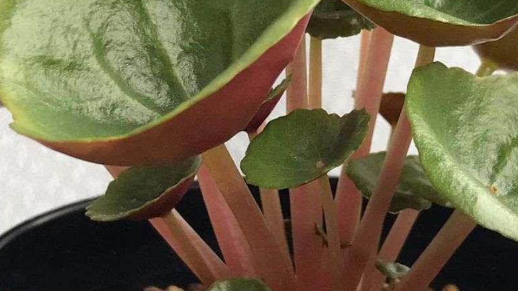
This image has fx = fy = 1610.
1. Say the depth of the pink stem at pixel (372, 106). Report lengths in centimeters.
Approximately 27.4 centimeters.
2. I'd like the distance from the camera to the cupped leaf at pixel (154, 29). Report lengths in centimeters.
Approximately 23.7 centimeters.
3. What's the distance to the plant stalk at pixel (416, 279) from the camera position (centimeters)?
Approximately 26.0 centimeters.
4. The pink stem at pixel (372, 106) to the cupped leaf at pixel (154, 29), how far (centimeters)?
Approximately 5.3 centimeters.
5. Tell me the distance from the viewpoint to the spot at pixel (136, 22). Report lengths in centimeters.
Approximately 23.6 centimeters.
